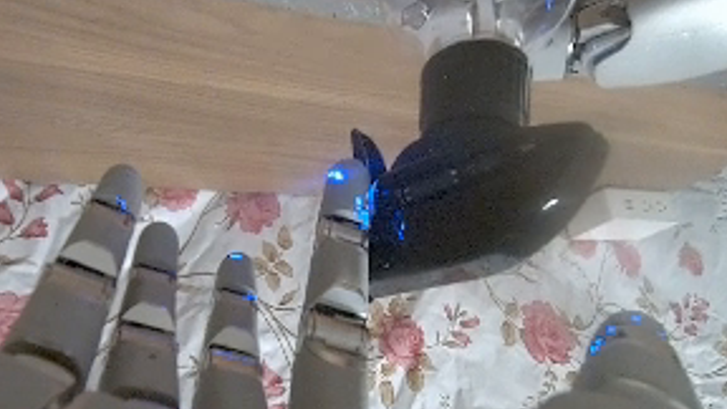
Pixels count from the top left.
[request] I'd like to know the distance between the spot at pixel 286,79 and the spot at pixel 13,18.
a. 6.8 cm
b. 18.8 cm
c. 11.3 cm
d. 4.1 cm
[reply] b. 18.8 cm
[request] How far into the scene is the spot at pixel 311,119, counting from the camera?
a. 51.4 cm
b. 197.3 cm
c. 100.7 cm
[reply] a. 51.4 cm
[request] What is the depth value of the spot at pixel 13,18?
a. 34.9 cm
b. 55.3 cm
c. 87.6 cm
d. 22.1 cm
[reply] a. 34.9 cm
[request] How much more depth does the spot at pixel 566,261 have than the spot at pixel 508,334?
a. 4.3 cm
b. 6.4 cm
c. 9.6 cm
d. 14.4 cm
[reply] d. 14.4 cm
